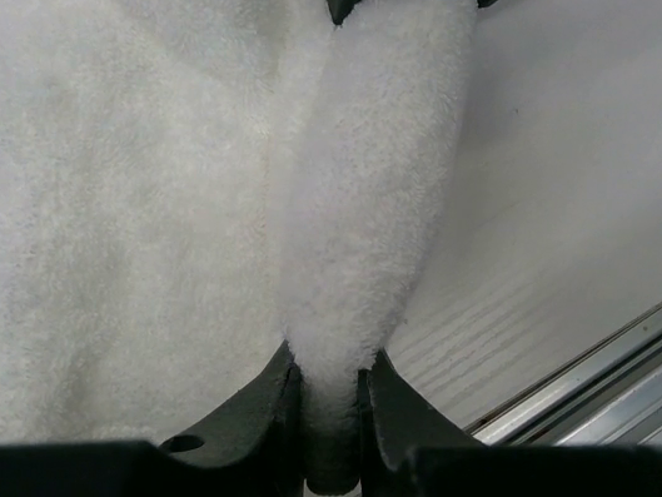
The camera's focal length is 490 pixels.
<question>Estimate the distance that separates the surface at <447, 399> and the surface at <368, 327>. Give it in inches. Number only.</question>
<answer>3.0</answer>
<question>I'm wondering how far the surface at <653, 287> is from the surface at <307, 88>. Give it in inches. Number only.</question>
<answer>6.1</answer>
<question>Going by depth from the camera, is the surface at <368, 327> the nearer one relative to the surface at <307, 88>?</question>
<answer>Yes.</answer>
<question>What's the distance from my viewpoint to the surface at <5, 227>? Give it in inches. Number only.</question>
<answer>7.1</answer>
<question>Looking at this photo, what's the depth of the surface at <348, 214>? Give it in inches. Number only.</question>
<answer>5.1</answer>
